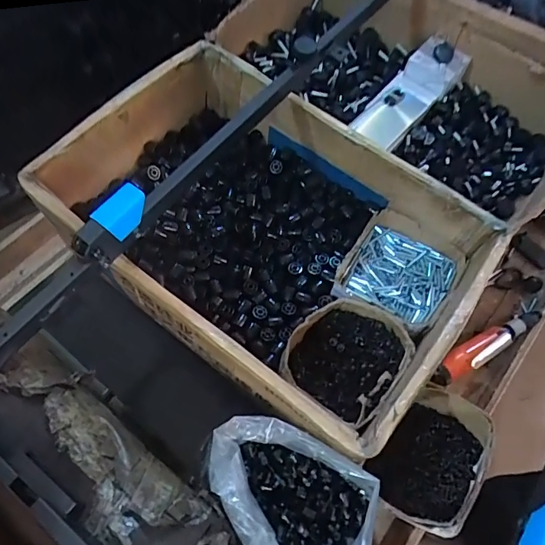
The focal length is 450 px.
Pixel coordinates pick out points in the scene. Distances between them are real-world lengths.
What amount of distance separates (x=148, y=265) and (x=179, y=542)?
0.36 m

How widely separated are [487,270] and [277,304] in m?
0.28

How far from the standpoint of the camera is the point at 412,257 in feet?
2.23

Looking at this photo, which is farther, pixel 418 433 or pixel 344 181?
pixel 344 181

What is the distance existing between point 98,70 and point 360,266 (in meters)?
1.22

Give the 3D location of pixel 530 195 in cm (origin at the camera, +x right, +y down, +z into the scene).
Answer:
(40.8, -12.2, 70.9)

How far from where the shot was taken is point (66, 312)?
1.528 ft

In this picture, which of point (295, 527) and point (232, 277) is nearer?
point (295, 527)

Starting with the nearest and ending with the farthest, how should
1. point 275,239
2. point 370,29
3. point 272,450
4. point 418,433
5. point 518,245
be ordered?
1. point 272,450
2. point 418,433
3. point 275,239
4. point 518,245
5. point 370,29

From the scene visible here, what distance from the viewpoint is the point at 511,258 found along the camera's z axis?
0.79 metres

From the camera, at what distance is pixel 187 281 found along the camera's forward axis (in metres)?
0.64

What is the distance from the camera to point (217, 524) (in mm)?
429

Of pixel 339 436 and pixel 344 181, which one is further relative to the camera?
pixel 344 181

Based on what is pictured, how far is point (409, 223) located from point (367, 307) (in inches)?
6.12

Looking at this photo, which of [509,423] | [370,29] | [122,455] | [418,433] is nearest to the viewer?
[122,455]

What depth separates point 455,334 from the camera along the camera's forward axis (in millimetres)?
497

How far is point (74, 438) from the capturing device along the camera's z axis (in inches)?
16.04

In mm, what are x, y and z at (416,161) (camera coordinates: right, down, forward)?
(256, -198, 798)

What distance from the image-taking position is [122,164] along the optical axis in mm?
700

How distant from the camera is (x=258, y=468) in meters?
0.47

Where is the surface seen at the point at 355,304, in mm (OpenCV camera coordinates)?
(111, 42, 597)

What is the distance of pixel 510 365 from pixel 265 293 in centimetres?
38.7

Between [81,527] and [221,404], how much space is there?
0.34m
